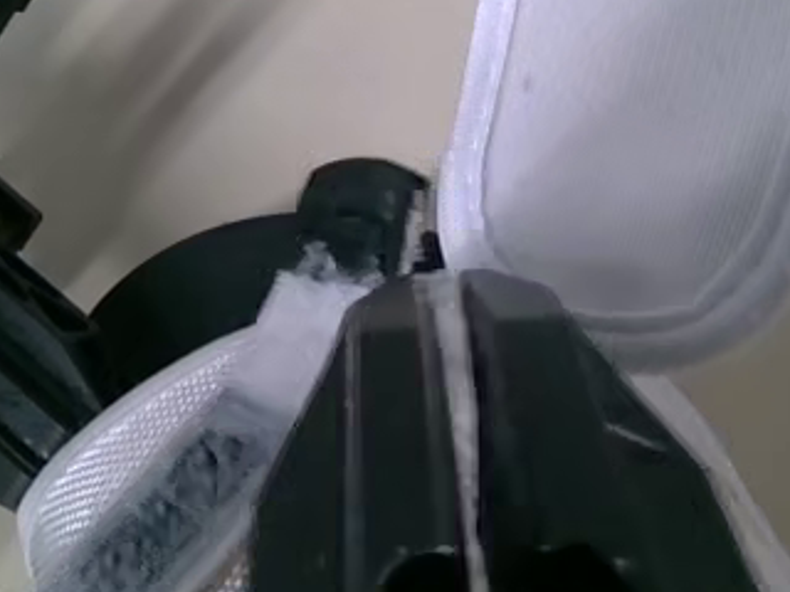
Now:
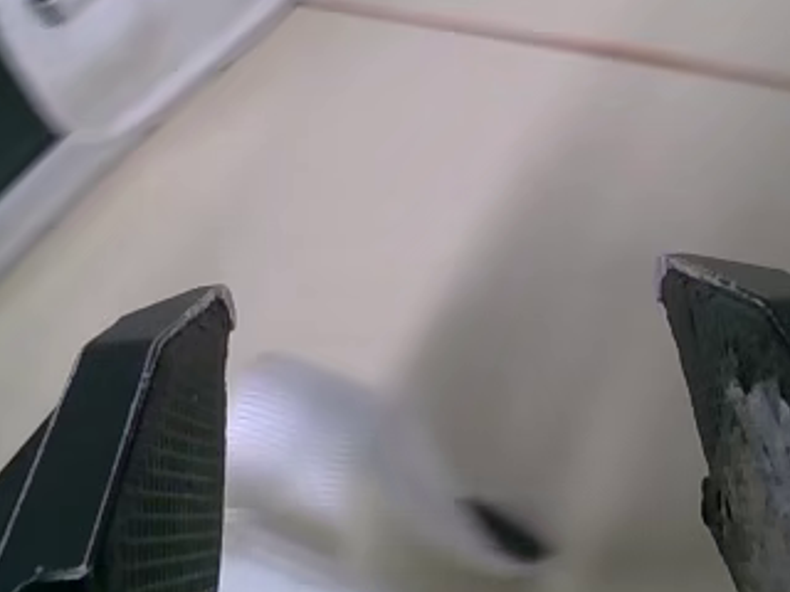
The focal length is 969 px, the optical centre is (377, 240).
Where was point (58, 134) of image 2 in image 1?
out of view
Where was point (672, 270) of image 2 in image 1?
on the gripper
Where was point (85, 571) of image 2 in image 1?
on the gripper
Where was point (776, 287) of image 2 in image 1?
on the gripper
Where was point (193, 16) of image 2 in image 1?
out of view
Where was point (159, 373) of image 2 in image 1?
on the gripper
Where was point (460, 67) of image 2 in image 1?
out of view
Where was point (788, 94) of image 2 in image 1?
out of view
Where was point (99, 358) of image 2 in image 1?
on the gripper
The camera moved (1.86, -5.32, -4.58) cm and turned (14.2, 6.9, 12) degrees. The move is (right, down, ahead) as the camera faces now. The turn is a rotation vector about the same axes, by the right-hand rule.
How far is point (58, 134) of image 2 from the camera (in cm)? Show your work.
Match in image 1: out of view, so can't triangulate
Depth ~ 31.5 cm
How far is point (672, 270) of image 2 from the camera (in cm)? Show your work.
Match in image 1: it moves with the camera, so can't triangulate
Depth ~ 10.3 cm
